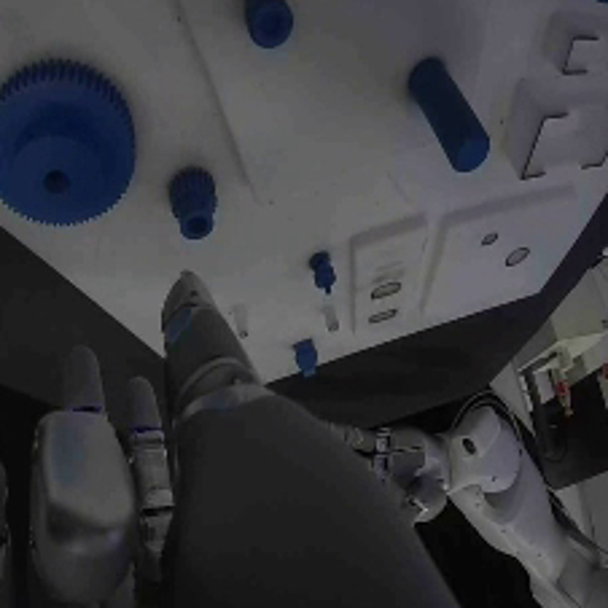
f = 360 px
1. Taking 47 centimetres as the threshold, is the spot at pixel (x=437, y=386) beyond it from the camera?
yes
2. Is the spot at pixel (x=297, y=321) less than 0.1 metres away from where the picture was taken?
no
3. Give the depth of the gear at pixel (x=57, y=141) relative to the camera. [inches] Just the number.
4.2
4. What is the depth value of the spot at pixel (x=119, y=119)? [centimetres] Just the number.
12.2
